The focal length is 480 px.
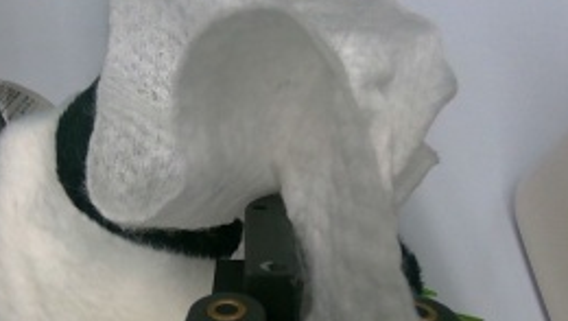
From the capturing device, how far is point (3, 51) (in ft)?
1.02

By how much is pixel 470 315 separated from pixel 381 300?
20.3 cm

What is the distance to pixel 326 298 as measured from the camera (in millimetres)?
78

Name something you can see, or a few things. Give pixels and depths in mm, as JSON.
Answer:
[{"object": "wipe", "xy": [265, 101], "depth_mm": 88}]

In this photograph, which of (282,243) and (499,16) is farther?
(499,16)

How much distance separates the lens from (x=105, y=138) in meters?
0.09

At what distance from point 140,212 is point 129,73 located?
27 millimetres

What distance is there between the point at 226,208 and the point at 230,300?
0.093ft

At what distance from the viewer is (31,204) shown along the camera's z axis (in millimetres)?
114

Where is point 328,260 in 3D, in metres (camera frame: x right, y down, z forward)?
(0.007, 0.017, 0.079)

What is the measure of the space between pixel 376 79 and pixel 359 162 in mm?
16

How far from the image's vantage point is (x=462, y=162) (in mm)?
286

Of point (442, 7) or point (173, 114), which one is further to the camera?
point (442, 7)

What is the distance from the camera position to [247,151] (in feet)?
0.30

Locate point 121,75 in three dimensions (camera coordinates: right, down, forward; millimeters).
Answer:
(-32, -17, 92)

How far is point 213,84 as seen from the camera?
0.09 m

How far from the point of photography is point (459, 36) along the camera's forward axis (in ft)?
1.08

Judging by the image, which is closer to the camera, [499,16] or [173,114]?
[173,114]
